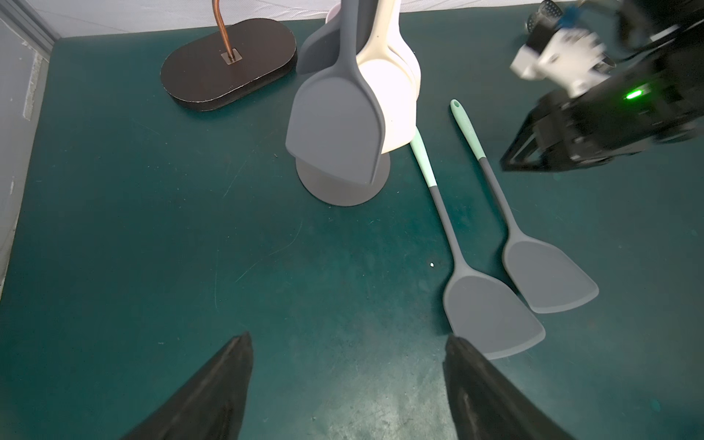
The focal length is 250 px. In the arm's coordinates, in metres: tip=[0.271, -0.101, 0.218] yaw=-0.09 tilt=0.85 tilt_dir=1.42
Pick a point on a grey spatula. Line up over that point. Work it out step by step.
Grey spatula: at (553, 285)
Going straight down, the gripper lands at: (335, 330)
Offset right in the picture ≈ 0.259 m
Offset up in the picture ≈ 0.045 m
Picture right, in the arm's axes = (cos(yaw), sin(yaw)) = (cos(-0.09), sin(-0.09)) = (0.996, -0.090)
Picture up, in the arm's axes = (-sin(yaw), cos(yaw)) = (0.090, 0.996)
Move = offset right × picture right + offset up × picture up = 0.259 × (0.996, -0.090) + 0.045 × (0.090, 0.996) = (0.262, 0.022) m
New position = tip + move = (0.271, -0.101) + (0.262, 0.022) = (0.533, -0.079) m
Distance to move = √(0.262² + 0.022²) = 0.263 m
Lined up to begin with (within 0.02 m)? 0.263 ≥ 0.02, so no
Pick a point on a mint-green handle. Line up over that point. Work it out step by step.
Mint-green handle: at (458, 110)
Going straight down, the gripper lands at: (335, 330)
Offset right in the picture ≈ 0.194 m
Offset up in the picture ≈ 0.305 m
Picture right, in the arm's axes = (cos(yaw), sin(yaw)) = (cos(-0.09), sin(-0.09)) = (0.996, -0.090)
Picture up, in the arm's axes = (-sin(yaw), cos(yaw)) = (0.090, 0.996)
Move = offset right × picture right + offset up × picture up = 0.194 × (0.996, -0.090) + 0.305 × (0.090, 0.996) = (0.221, 0.286) m
New position = tip + move = (0.271, -0.101) + (0.221, 0.286) = (0.492, 0.185) m
Distance to move = √(0.221² + 0.286²) = 0.361 m
Lined up to begin with (within 0.02 m)? 0.361 ≥ 0.02, so no
